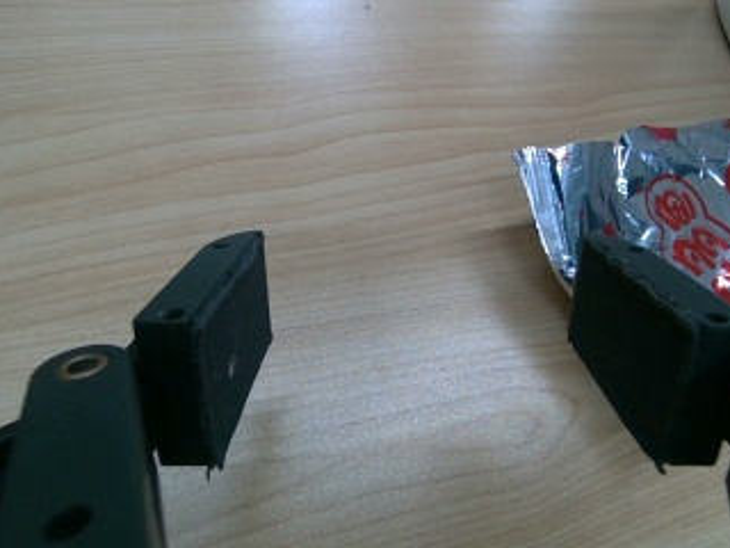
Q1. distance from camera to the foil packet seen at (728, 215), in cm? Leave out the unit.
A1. 17.0

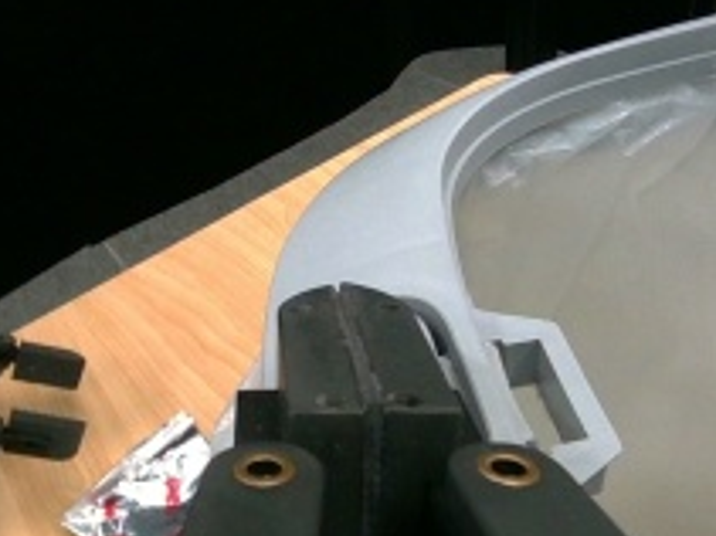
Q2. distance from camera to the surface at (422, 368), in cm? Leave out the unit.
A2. 8.5

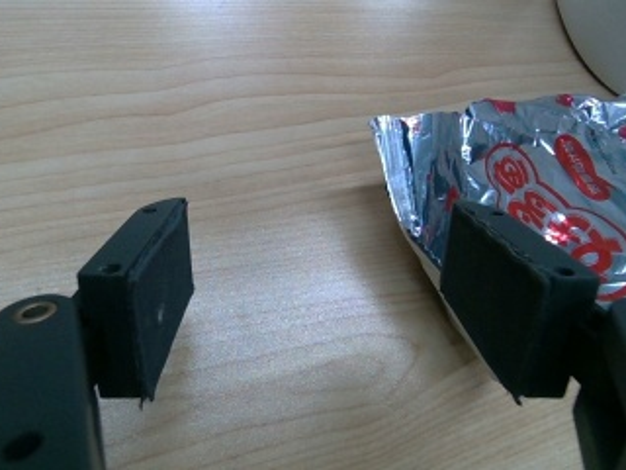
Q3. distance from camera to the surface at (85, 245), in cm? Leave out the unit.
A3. 12.9

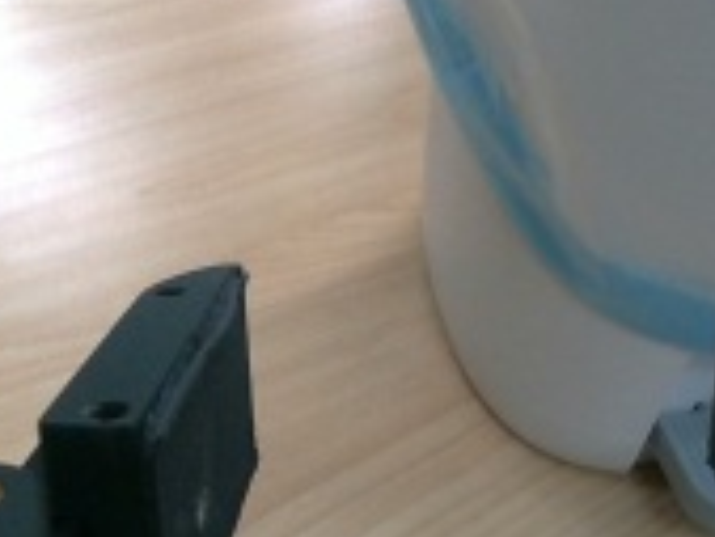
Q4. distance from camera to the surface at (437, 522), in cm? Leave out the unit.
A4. 26.5

